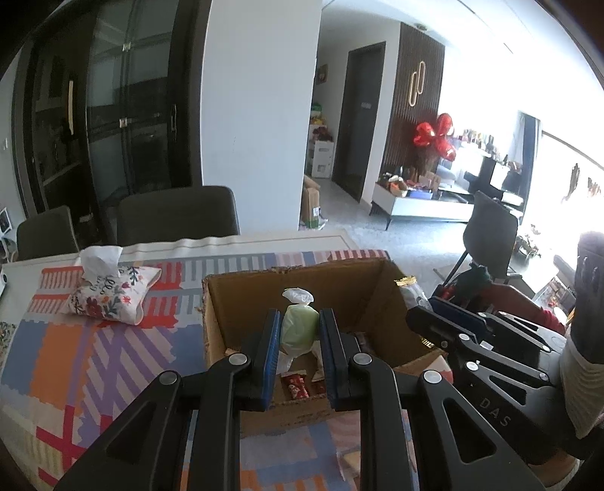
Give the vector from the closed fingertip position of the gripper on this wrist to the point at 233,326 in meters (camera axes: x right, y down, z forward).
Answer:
(-0.087, 0.058, 0.161)

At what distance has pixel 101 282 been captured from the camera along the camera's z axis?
0.316 m

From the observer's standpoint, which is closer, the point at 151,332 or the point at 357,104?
the point at 151,332

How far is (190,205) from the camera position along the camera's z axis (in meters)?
0.576

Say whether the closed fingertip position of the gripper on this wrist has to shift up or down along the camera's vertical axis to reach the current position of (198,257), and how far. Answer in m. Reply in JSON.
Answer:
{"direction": "up", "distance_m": 0.033}

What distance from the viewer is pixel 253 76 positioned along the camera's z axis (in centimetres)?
91.6

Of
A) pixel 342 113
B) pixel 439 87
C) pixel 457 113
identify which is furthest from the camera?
pixel 342 113

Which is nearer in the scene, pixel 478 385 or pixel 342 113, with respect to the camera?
pixel 478 385

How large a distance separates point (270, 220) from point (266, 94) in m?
0.779

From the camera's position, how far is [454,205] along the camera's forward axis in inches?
93.44

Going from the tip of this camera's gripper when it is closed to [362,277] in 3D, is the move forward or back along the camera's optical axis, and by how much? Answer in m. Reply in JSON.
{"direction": "forward", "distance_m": 0.172}

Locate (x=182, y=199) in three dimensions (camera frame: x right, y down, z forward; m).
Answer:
(-0.321, -0.156, 0.569)

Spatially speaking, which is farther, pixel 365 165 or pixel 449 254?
pixel 365 165

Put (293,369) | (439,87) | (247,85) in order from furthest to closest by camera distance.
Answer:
(439,87)
(247,85)
(293,369)

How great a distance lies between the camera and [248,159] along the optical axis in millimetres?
1198

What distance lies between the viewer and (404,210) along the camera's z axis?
2.180m

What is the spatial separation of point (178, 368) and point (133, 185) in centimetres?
137.4

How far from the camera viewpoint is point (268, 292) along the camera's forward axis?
0.886 ft

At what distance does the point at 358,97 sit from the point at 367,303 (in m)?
3.196

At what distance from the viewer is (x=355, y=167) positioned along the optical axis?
2911 mm

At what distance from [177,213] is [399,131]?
2.366m

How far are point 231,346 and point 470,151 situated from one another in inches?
140.99

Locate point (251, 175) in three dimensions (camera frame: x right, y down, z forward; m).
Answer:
(-0.271, -0.469, 1.259)

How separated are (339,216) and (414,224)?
945mm

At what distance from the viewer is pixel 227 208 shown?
603 millimetres

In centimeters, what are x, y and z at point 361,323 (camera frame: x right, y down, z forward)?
(10.5, 11.3, 37.0)

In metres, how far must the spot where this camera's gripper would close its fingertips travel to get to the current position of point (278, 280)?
0.135
